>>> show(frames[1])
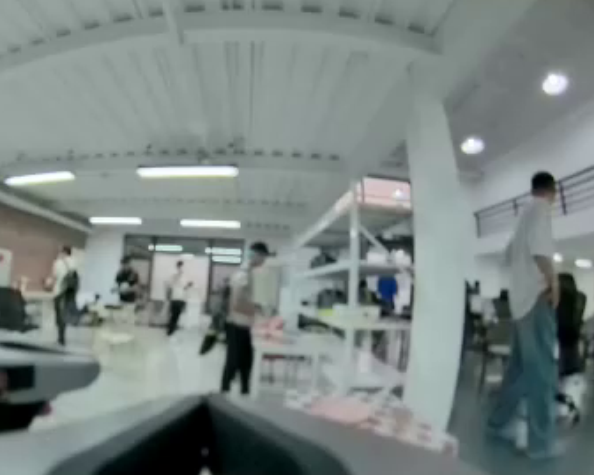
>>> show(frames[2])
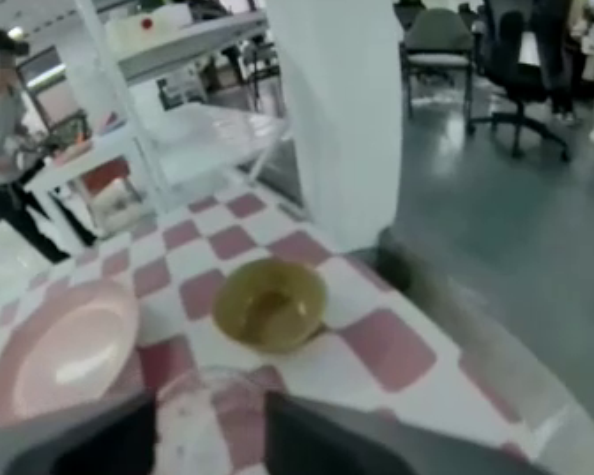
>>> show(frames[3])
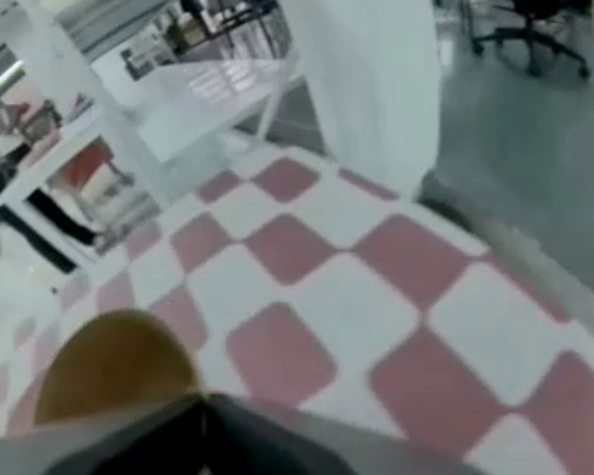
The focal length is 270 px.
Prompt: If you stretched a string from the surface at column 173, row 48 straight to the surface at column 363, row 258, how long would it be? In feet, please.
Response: 19.0 feet

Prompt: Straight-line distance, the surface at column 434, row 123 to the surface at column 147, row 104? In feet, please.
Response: 3.8 feet

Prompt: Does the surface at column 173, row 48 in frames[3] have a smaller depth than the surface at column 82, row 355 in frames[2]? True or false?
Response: false

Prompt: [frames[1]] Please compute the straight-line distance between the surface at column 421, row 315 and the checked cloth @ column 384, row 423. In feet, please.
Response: 2.8 feet

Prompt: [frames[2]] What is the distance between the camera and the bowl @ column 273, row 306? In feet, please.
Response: 1.0 feet

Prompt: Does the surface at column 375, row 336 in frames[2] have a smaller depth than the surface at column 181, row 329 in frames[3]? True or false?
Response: false

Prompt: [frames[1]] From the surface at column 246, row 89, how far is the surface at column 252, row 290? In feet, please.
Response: 5.9 feet

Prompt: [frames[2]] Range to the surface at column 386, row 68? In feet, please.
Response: 2.2 feet

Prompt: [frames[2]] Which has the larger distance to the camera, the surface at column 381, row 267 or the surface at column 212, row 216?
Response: the surface at column 381, row 267

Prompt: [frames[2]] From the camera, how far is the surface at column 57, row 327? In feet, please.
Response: 0.9 feet

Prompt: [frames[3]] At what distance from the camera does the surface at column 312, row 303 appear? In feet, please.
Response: 0.7 feet

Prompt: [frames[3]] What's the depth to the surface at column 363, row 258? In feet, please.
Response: 0.8 feet

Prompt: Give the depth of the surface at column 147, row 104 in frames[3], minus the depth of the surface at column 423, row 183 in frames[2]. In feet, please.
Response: -1.1 feet

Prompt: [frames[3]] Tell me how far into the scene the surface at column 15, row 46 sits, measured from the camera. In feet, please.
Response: 6.9 feet

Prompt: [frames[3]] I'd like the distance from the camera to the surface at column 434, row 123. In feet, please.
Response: 2.3 feet

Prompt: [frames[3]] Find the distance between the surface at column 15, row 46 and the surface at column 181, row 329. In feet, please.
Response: 17.6 feet

